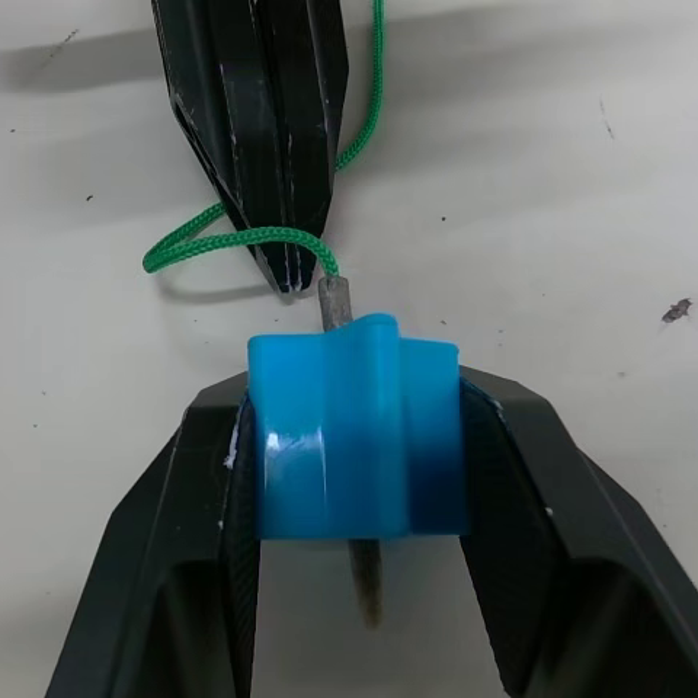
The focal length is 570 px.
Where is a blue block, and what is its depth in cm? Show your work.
Position in the image: (356, 400)
Opposite edges: (350, 323), (363, 536)
Apparent size = sqrt((363 - 350)^2 + (536 - 323)^2) = 213 px
Actual size: about 2.9 cm
Distance = focal length * actual size / apparent size = 570 * 2.9 / 213 = 7.8 cm
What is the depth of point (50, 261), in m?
0.116
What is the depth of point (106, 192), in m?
0.122
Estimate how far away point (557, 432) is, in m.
0.068
